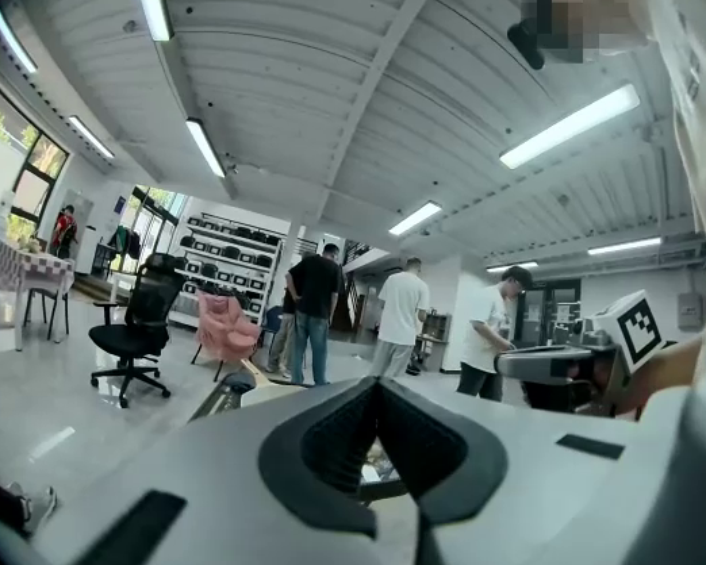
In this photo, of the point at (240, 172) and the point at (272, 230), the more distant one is the point at (272, 230).
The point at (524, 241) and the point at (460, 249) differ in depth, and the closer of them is the point at (524, 241).
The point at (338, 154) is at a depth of 217 cm.
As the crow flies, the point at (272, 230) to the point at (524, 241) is 684 cm.
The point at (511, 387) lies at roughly 311 cm from the camera.
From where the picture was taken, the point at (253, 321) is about 378 cm away.
